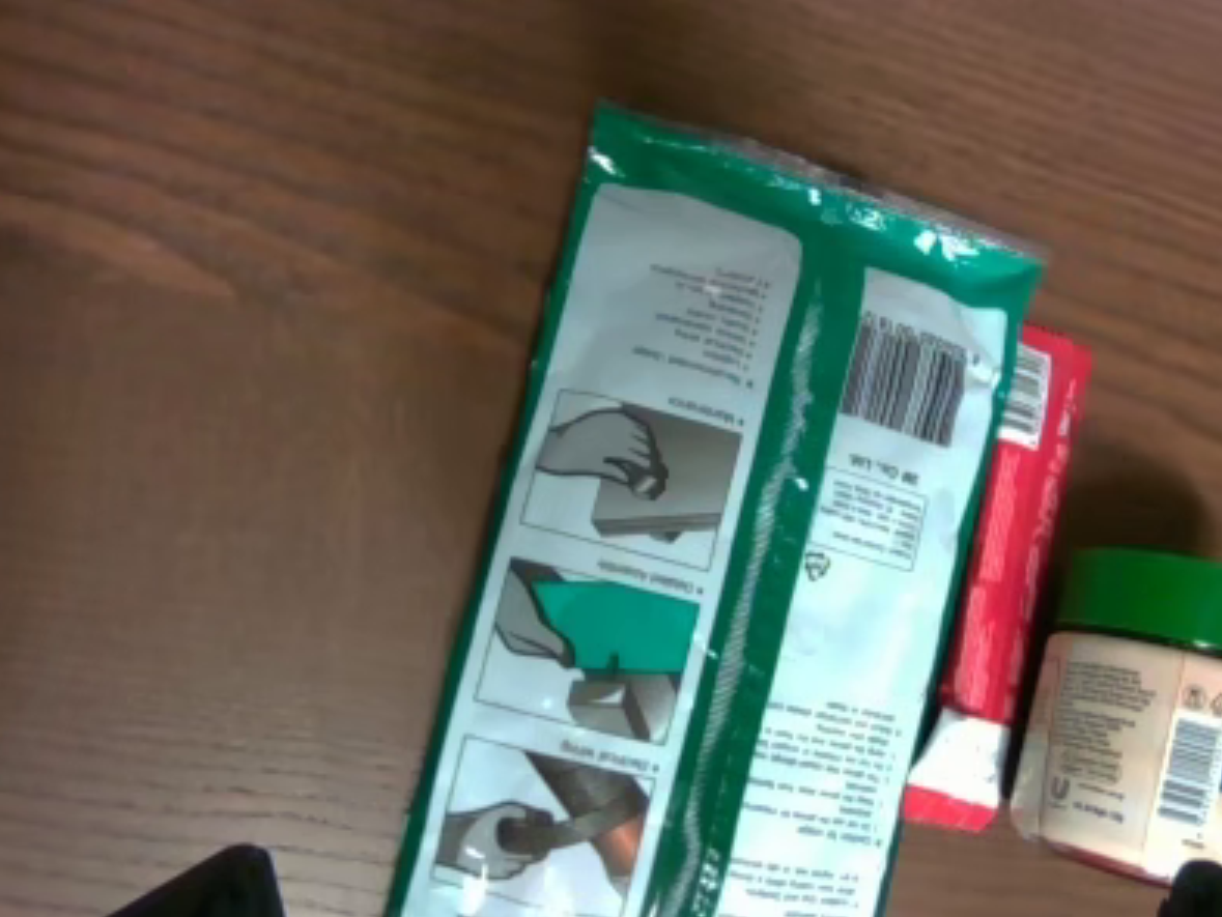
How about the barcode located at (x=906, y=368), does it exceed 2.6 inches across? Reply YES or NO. NO.
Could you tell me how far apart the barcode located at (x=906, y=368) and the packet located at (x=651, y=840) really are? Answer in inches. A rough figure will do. Roughly 6 inches.
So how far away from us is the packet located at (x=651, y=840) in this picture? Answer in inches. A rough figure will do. Somewhere near 10 inches.
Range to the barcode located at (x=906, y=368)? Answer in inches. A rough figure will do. Estimated at 11 inches.
